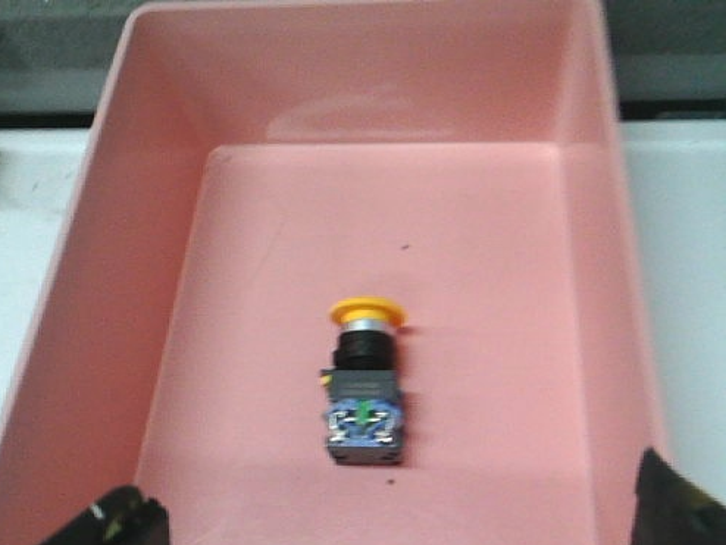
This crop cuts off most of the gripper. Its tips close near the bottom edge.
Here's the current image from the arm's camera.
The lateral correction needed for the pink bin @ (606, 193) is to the right.
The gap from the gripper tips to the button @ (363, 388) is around 21.5cm.
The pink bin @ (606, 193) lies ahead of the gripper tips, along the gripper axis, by 22.3cm.
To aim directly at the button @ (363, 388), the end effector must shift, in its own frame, down.
